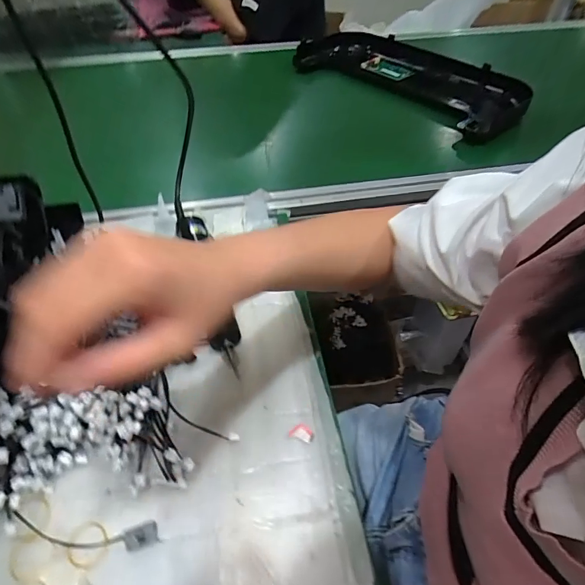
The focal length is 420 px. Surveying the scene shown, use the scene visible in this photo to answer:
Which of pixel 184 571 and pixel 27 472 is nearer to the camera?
pixel 184 571

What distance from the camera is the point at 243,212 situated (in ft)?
1.980

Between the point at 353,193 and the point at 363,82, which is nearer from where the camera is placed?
the point at 353,193

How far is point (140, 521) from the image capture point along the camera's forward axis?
334 mm

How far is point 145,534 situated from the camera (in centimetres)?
32.3

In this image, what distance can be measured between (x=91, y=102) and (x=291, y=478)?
3.886ft

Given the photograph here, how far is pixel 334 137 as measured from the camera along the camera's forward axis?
3.050 feet

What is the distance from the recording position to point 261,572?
30.7cm

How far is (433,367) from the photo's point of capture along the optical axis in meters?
1.235

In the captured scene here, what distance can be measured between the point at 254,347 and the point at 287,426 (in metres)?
0.092

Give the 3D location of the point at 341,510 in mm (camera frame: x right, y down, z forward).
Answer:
(40, 177, 338)

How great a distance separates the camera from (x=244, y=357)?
0.430m

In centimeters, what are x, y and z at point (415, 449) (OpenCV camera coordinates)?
(14.2, 18.2, 48.4)

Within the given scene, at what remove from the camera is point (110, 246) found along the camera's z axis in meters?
0.194

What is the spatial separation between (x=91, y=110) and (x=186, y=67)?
36.8cm

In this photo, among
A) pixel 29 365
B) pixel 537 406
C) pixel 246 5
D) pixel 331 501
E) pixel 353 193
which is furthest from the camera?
pixel 246 5

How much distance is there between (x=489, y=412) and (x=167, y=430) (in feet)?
0.871

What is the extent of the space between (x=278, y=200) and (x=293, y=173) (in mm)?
432

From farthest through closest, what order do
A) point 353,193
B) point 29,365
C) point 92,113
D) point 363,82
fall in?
point 92,113 > point 363,82 > point 353,193 > point 29,365

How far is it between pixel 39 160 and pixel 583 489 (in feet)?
4.986

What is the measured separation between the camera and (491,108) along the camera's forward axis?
75.0 cm

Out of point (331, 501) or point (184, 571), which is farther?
point (331, 501)

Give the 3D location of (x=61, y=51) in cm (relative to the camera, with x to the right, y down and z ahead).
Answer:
(-61.1, -63.8, 110.6)
